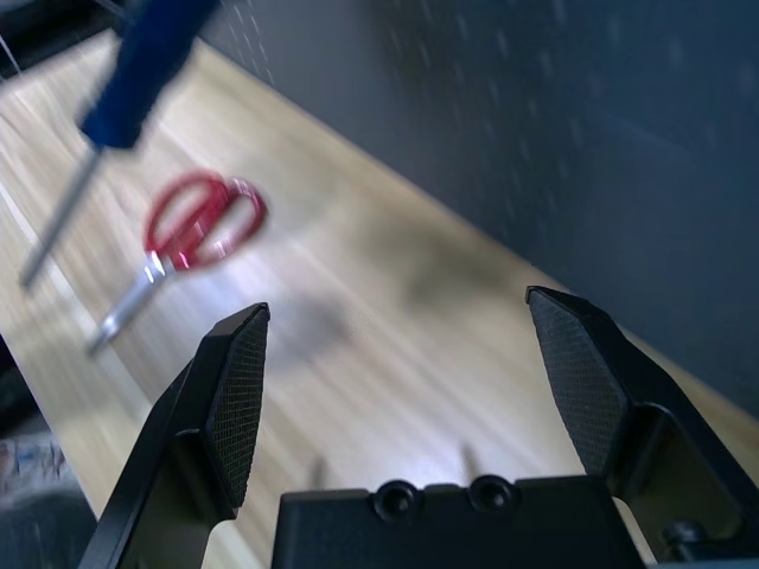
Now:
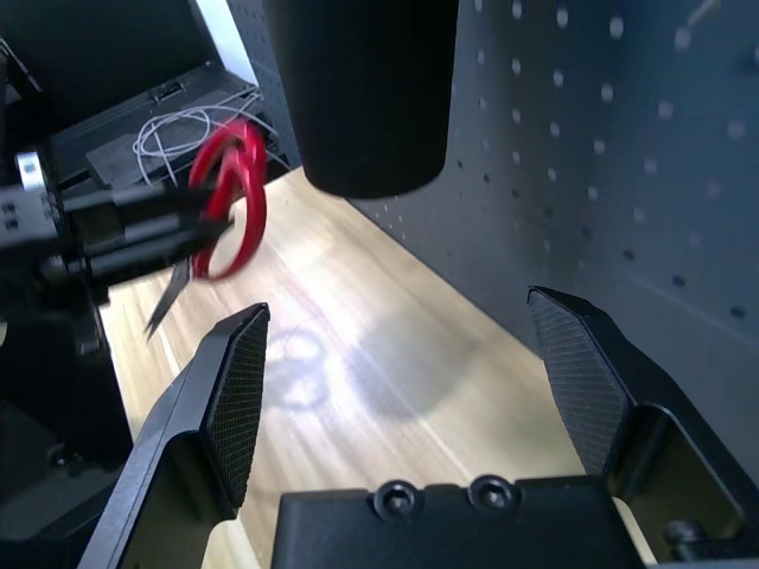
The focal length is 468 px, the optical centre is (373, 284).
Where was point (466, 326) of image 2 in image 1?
[336, 157]
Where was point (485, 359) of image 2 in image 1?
[354, 184]
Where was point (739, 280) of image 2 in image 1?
[549, 25]
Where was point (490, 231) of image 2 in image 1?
[345, 39]
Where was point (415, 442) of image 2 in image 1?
[287, 263]
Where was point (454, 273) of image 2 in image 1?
[321, 104]
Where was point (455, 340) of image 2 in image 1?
[325, 170]
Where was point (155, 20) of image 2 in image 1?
out of view
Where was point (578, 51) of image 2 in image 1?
out of view
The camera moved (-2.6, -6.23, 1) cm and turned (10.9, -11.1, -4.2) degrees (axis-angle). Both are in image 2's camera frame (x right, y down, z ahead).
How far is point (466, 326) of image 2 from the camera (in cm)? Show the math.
Match in image 1: (336, 157)
Lens distortion: small
With the camera's turn undone = (336, 157) rotated by (-10.9, 11.1, 4.2) degrees = (433, 250)
Shift in y = 250 - 326 = -76 px
Pixels from centre = 250 - 284 = -34 px
Depth = (focal length * move down - pixels from centre * move ahead) / shift = (468 * (-6.23) - (-34) * 1) / (-76) = (-2915.64 - (-34)) / (-76) = -2881.64 / (-76) = 37.9 cm
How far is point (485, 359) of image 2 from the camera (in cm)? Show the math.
Match in image 1: (354, 184)
Lens distortion: small
With the camera's turn undone = (354, 184) rotated by (-10.9, 11.1, 4.2) degrees = (449, 276)
Shift in y = 276 - 359 = -83 px
Pixels from centre = 276 - 284 = -8 px
Depth = (focal length * move down - pixels from centre * move ahead) / shift = (468 * (-6.23) - (-8) * 1) / (-83) = (-2915.64 - (-8)) / (-83) = -2907.64 / (-83) = 35.0 cm
